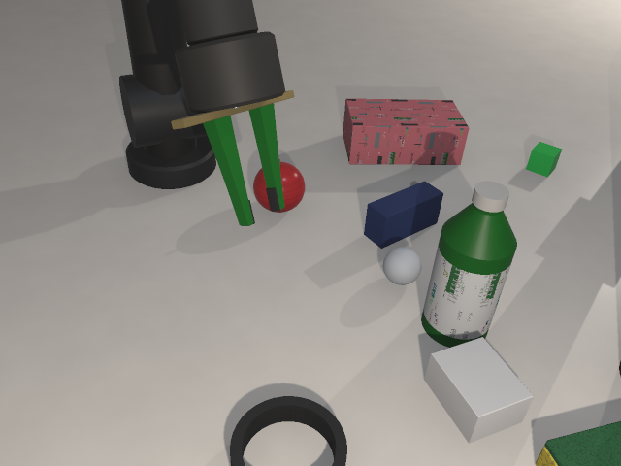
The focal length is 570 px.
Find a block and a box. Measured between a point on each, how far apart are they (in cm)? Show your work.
Block: at (403, 214), depth ≈ 69.0 cm
Box: at (477, 388), depth ≈ 49.5 cm
Gap across the image ≈ 16.0 cm
Depth gap = 69.0 − 49.5 = 19.5 cm
Total distance = √(gap across the image² + depth gap²) = √(16.0² + 19.5²) = 25.2 cm
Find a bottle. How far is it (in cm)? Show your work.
Pixel: (470, 268)
Edge pixels: (436, 252), (506, 276)
Span in the image = √((506 − 436)² + (276 − 252)²) = 74 px
True span ≈ 6.6 cm
Depth = focal length × true span / span in the image = 570 × 6.6 / 74 = 50.8 cm
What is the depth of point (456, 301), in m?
0.546
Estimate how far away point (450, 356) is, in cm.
52.2
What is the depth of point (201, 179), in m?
0.795
